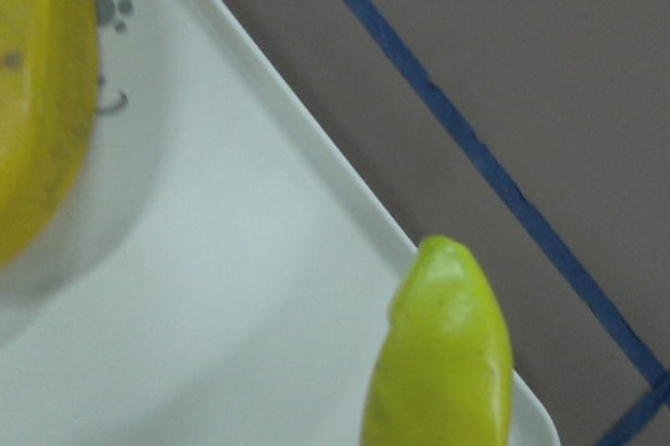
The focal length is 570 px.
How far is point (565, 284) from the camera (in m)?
0.25
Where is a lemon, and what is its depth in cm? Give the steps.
Pixel: (436, 409)
Edges: (379, 354), (511, 369)
Size in pixels = √((511 − 379)² + (369 − 354)²) = 133 px
True size ≈ 2.9 cm
Distance from the camera = focal length × true size / size in pixels = 570 × 2.9 / 133 = 12.4 cm
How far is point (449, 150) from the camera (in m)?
0.25
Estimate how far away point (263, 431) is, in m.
0.23
